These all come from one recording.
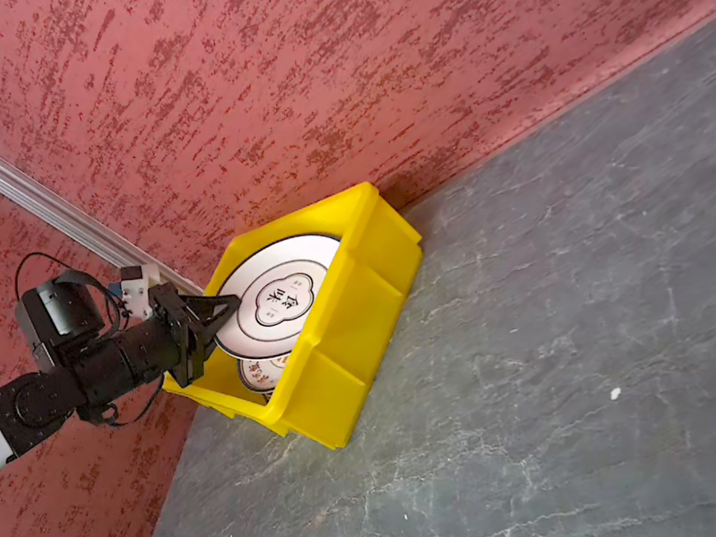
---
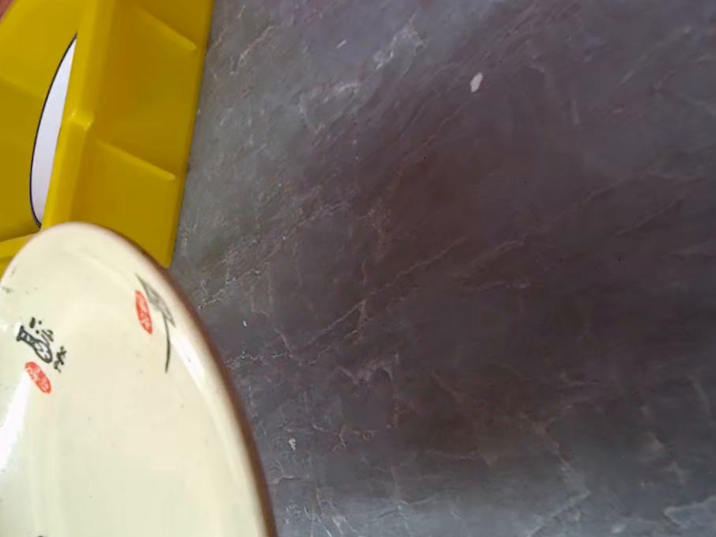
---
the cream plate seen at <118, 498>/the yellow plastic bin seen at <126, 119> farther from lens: the yellow plastic bin
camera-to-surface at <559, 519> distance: 0.190 m
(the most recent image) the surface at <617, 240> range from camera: 0.205 m
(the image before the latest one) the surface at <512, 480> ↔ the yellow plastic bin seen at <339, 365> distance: 0.185 m
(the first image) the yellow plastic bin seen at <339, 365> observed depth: 0.500 m
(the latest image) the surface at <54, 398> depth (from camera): 0.158 m
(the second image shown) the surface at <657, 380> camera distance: 0.186 m
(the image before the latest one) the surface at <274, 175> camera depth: 0.713 m
